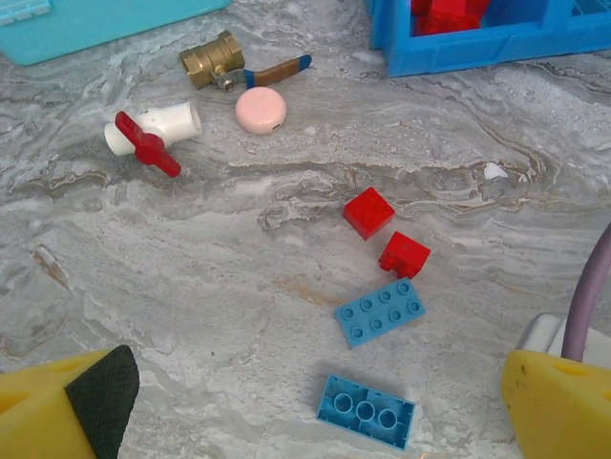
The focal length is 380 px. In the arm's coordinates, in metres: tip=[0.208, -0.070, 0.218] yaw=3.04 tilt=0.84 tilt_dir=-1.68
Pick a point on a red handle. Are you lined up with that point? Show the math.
Red handle: pixel (151, 153)
Going straight down, the gripper lands at: (314, 382)
Error right in the picture ≈ -0.138 m
Error up in the picture ≈ 0.178 m
Picture right, in the arm's axes = (cos(yaw), sin(yaw)) = (cos(3.04), sin(3.04)) = (-0.995, 0.101)
Picture up, in the arm's axes = (-sin(yaw), cos(yaw)) = (-0.101, -0.995)
Move = error right · picture right + error up · picture up = -0.138 · (-0.995, 0.101) + 0.178 · (-0.101, -0.995) = (0.119, -0.191) m
New position = tip + move = (0.208, -0.070) + (0.119, -0.191) = (0.327, -0.261) m
Distance to move = √(0.119² + (-0.191)²) = 0.225 m
Lined up (within 0.02 m)? 0.225 ≥ 0.02, so no
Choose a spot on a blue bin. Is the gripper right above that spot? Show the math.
Blue bin: pixel (41, 31)
Going straight down, the gripper lands at: (314, 382)
Error right in the picture ≈ -0.271 m
Error up in the picture ≈ 0.320 m
Picture right, in the arm's axes = (cos(yaw), sin(yaw)) = (cos(3.04), sin(3.04)) = (-0.995, 0.101)
Picture up, in the arm's axes = (-sin(yaw), cos(yaw)) = (-0.101, -0.995)
Move = error right · picture right + error up · picture up = -0.271 · (-0.995, 0.101) + 0.320 · (-0.101, -0.995) = (0.237, -0.346) m
New position = tip + move = (0.208, -0.070) + (0.237, -0.346) = (0.445, -0.416) m
Distance to move = √(0.237² + (-0.346)²) = 0.419 m
Lined up (within 0.02 m)? 0.419 ≥ 0.02, so no
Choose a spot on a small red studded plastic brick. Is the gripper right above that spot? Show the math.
Small red studded plastic brick: pixel (368, 212)
Going straight down, the gripper lands at: (314, 382)
Error right in the picture ≈ 0.046 m
Error up in the picture ≈ 0.132 m
Picture right, in the arm's axes = (cos(yaw), sin(yaw)) = (cos(3.04), sin(3.04)) = (-0.995, 0.101)
Picture up, in the arm's axes = (-sin(yaw), cos(yaw)) = (-0.101, -0.995)
Move = error right · picture right + error up · picture up = 0.046 · (-0.995, 0.101) + 0.132 · (-0.101, -0.995) = (-0.059, -0.127) m
New position = tip + move = (0.208, -0.070) + (-0.059, -0.127) = (0.149, -0.197) m
Distance to move = √((-0.059)² + (-0.127)²) = 0.140 m
Lined up (within 0.02 m)? 0.140 ≥ 0.02, so no
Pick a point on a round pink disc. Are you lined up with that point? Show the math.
Round pink disc: pixel (260, 107)
Going straight down, the gripper lands at: (314, 382)
Error right in the picture ≈ -0.052 m
Error up in the picture ≈ 0.242 m
Picture right, in the arm's axes = (cos(yaw), sin(yaw)) = (cos(3.04), sin(3.04)) = (-0.995, 0.101)
Picture up, in the arm's axes = (-sin(yaw), cos(yaw)) = (-0.101, -0.995)
Move = error right · picture right + error up · picture up = -0.052 · (-0.995, 0.101) + 0.242 · (-0.101, -0.995) = (0.027, -0.246) m
New position = tip + move = (0.208, -0.070) + (0.027, -0.246) = (0.235, -0.316) m
Distance to move = √(0.027² + (-0.246)²) = 0.247 m
Lined up (within 0.02 m)? 0.247 ≥ 0.02, so no
